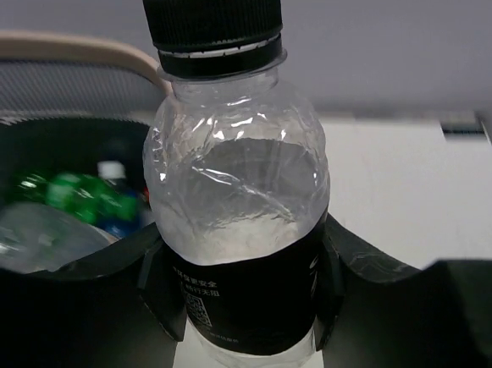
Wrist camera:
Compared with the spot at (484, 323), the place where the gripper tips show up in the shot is higher.
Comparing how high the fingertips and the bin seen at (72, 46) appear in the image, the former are lower.
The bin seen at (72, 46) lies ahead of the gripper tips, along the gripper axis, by 0.196 m.
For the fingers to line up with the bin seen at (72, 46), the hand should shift 0.174 m to the left.
